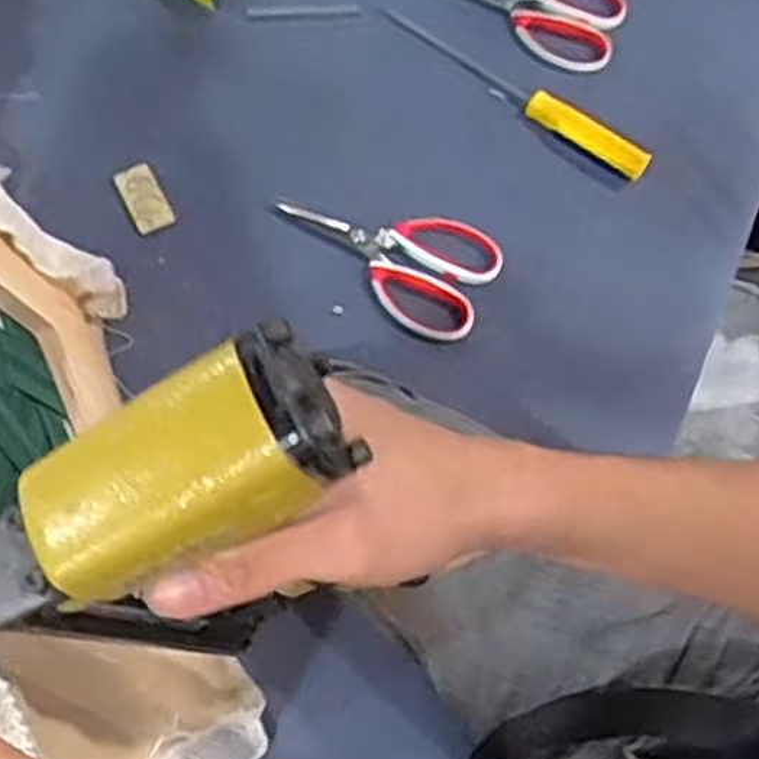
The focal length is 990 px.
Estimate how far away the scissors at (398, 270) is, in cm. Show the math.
Opposite edges: (271, 209), (476, 310)
Real size parallel to the image plane ≈ 18.9 cm
Size in the image = √((476 - 271)² + (310 - 209)²) = 229 px
Depth = focal length × real size / size in the image = 990 × 18.9 / 229 = 81.7 cm
